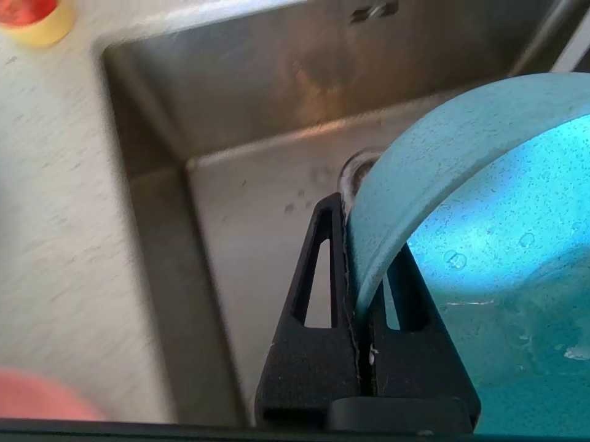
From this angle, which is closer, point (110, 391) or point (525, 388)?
point (525, 388)

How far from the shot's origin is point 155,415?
243 mm

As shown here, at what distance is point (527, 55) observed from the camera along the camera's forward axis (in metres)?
0.54

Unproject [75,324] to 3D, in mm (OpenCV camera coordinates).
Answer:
(-141, 66, 258)

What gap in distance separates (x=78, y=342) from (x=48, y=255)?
0.07 m

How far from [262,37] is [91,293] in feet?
0.89

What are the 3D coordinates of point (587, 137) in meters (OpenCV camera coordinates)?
(0.106, -0.031, 0.140)

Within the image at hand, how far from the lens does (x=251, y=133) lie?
0.52 m

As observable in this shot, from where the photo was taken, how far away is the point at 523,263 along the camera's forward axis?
0.17 meters

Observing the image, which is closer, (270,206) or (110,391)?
(110,391)

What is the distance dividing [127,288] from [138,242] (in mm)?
37

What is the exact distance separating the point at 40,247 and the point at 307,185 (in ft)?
1.08

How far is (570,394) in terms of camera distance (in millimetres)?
154

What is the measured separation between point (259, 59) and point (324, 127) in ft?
0.55

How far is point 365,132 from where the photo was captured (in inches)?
21.77

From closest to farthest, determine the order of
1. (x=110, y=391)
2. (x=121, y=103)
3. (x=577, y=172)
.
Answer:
(x=577, y=172) → (x=110, y=391) → (x=121, y=103)

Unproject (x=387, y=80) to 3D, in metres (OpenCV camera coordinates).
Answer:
(0.117, -0.179, 0.502)

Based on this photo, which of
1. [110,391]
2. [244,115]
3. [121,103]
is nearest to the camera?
[110,391]

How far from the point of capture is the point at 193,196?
530mm

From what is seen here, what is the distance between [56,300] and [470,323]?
0.823 ft

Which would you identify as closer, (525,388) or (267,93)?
(525,388)

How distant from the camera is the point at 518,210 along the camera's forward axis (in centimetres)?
16.3

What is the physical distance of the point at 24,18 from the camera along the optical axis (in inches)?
11.85
